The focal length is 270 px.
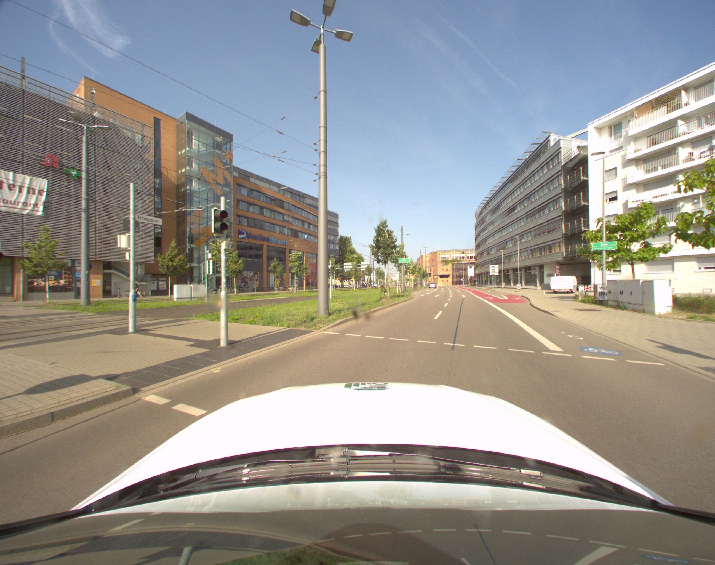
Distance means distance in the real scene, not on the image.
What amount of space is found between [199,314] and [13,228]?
3146 cm

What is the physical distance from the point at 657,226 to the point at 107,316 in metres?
30.6

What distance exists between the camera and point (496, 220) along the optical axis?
68153 millimetres

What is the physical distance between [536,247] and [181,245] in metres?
61.1

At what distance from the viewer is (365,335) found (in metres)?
7.51

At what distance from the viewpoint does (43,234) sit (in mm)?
23971

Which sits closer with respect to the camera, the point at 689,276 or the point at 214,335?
the point at 214,335

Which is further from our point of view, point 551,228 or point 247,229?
point 247,229

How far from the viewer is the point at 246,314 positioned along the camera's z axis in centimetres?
1238

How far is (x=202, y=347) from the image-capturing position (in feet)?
19.8

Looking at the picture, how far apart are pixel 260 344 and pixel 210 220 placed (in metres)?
3.04

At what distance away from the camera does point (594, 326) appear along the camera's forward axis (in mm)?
9201

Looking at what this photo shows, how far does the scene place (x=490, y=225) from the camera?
73872mm

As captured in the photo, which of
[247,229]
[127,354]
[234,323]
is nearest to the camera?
[127,354]

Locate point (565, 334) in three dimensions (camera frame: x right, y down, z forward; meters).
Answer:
(5.94, 1.56, 7.84)

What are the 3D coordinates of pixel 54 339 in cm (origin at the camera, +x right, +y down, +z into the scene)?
(-782, 147, 679)

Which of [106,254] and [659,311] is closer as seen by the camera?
[659,311]

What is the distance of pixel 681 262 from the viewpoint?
27.4 meters

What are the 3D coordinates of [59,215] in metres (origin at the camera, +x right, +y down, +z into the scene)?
(-33.92, -7.27, 29.92)

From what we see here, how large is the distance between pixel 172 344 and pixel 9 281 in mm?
40130

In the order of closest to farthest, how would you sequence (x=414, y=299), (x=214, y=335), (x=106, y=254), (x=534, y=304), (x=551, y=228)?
(x=214, y=335) → (x=534, y=304) → (x=414, y=299) → (x=106, y=254) → (x=551, y=228)

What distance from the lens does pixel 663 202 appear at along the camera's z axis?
2855 centimetres

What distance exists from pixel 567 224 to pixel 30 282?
6630cm
